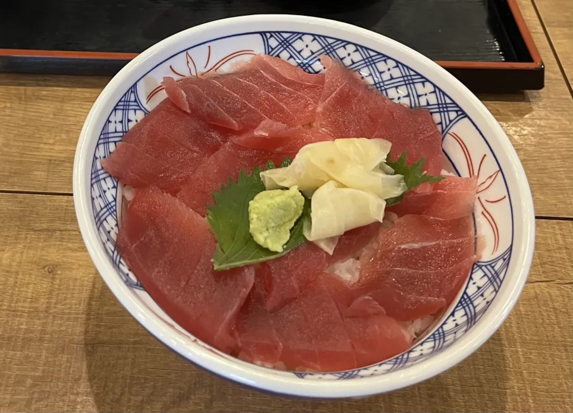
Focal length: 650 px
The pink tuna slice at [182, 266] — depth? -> 23.3 centimeters
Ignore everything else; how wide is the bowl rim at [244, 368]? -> 15.3 centimeters
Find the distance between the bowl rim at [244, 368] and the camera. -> 20.5 centimeters
